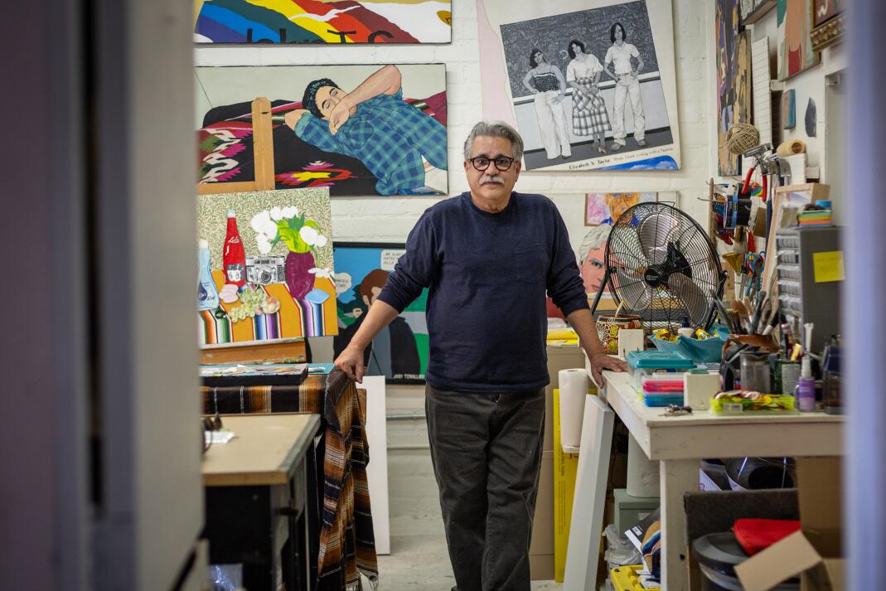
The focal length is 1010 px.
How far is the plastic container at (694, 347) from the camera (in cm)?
321.7
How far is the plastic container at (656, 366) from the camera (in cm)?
302.0
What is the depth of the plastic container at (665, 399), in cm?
279.9
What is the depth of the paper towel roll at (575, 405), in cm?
385.4
